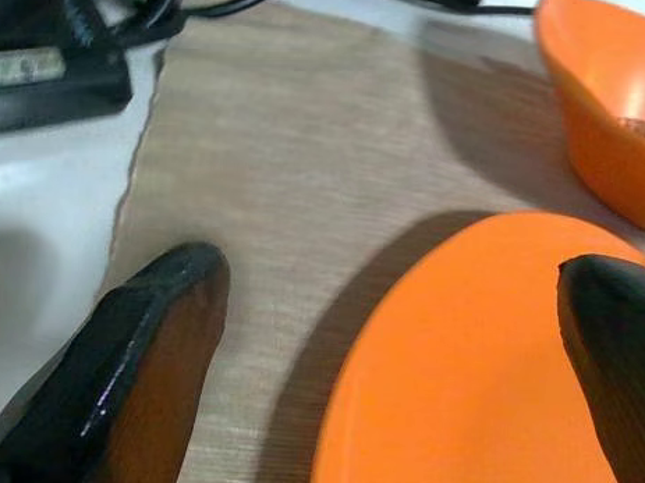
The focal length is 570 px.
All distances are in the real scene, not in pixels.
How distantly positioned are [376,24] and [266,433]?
26.2 cm

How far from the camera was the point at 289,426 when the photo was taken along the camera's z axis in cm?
15.4

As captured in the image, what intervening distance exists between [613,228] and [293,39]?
18.5 cm

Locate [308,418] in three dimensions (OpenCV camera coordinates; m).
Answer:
(-0.004, 0.049, 0.156)

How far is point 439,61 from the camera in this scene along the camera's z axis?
321 millimetres

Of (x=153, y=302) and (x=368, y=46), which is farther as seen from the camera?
(x=368, y=46)

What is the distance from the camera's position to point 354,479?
0.137 metres

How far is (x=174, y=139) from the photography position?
222 millimetres

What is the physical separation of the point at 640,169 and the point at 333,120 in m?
0.130

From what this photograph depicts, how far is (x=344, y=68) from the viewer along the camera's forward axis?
11.37 inches

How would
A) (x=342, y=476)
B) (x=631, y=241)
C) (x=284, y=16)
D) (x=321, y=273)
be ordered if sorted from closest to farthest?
1. (x=342, y=476)
2. (x=321, y=273)
3. (x=631, y=241)
4. (x=284, y=16)

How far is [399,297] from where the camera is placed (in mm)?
180

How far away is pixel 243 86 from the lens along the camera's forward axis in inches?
10.03

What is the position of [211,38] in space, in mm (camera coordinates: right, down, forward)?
(-53, -98, 272)

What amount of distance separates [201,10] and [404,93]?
4.33 inches

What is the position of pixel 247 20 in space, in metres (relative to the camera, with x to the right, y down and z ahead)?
(-0.039, -0.115, 0.292)

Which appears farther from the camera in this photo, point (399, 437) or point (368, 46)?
point (368, 46)

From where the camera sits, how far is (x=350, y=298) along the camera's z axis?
190 mm

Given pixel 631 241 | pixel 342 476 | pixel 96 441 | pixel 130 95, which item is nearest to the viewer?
pixel 96 441

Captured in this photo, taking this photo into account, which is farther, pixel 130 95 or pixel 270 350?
pixel 130 95

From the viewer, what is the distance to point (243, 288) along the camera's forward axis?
0.183 metres

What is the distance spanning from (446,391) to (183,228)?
10.1 centimetres

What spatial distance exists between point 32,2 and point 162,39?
0.091 m
